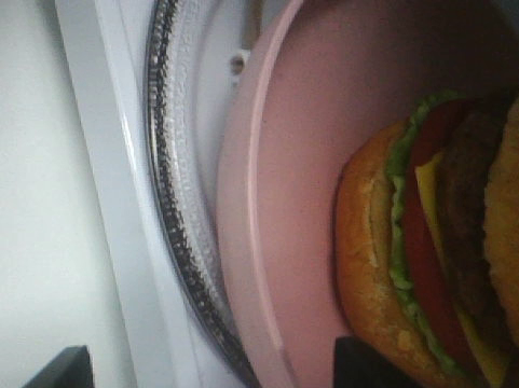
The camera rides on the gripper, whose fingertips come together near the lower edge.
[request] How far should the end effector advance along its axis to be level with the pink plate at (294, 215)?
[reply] 8.8 cm
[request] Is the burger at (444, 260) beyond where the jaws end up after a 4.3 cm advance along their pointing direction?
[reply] yes
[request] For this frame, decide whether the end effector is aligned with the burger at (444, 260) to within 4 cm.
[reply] no
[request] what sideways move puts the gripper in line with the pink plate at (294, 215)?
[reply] 3.4 cm to the right
